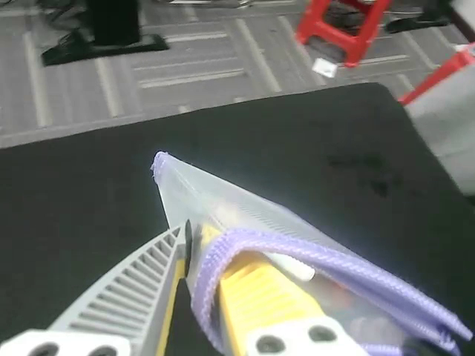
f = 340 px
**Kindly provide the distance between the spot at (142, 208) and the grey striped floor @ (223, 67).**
They're about 1.00 m apart.

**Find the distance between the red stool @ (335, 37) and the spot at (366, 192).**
It's about 1.13 m.

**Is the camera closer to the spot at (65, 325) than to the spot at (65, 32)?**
Yes

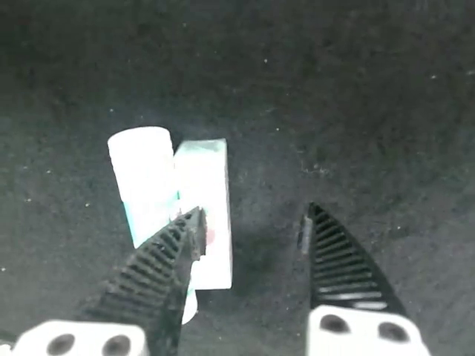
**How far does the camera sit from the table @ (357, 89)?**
It's about 0.11 m away.

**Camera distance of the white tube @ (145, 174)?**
I'd say 0.11 m.

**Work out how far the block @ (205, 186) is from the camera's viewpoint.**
The block @ (205, 186) sits about 0.12 m away.

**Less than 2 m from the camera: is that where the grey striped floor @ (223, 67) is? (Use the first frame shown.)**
Yes

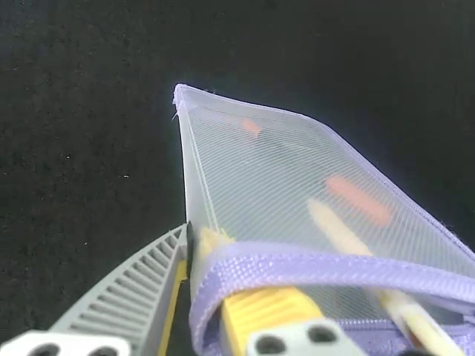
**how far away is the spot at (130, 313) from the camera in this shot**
I'd say 0.09 m.

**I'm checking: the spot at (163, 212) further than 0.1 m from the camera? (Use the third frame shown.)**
Yes

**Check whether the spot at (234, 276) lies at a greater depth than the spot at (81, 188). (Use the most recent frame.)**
No

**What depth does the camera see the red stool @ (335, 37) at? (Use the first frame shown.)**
It's 1.35 m away.

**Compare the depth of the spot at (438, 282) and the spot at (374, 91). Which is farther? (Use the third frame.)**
The spot at (374, 91) is farther.

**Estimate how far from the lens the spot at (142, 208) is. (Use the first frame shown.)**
I'd estimate 0.36 m.

